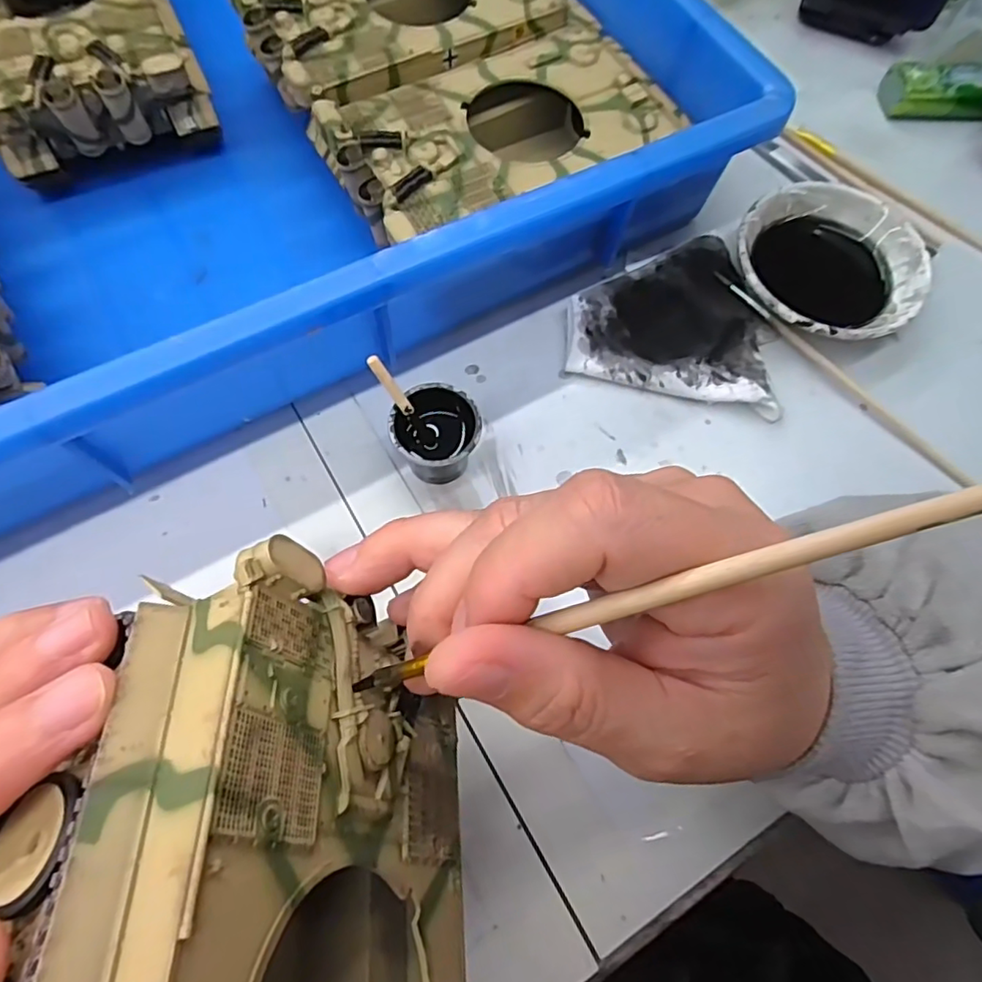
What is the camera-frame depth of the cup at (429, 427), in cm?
25.6
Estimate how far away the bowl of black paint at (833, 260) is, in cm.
30.0
